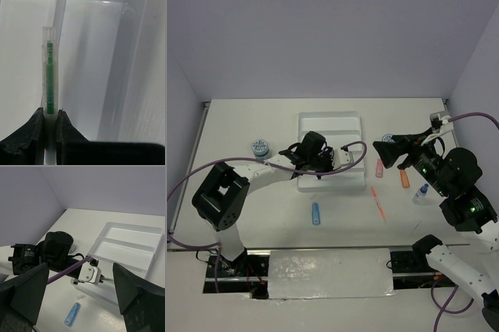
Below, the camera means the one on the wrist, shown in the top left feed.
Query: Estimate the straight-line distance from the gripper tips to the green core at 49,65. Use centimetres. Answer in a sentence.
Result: The distance separating the green core at 49,65 from the fingertips is 6.0 cm.
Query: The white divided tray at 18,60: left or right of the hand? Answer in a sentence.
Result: The white divided tray at 18,60 is positioned to the gripper's left.
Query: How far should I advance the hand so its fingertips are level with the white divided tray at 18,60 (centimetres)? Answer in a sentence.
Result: Along where the gripper points, the separation between its tips and the white divided tray at 18,60 is 8.7 cm.
